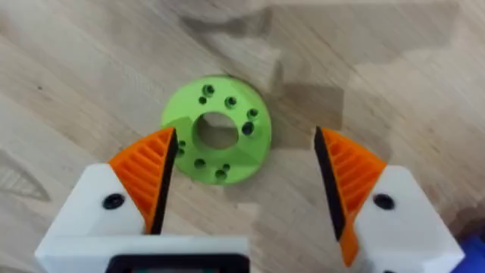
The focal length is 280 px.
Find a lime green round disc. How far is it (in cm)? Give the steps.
Location: (221, 95)
Opposite edges: (200, 79), (237, 181)
Apparent span = √((237 - 200)² + (181 - 79)²) = 109 px
Physical span ≈ 8.7 cm
Depth = focal length · physical span / apparent span = 280 · 8.7 / 109 = 22.3 cm
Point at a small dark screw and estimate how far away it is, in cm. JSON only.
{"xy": [114, 201], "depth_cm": 14.6}
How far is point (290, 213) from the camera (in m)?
0.257
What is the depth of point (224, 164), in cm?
23.1
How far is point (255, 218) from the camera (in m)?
0.261
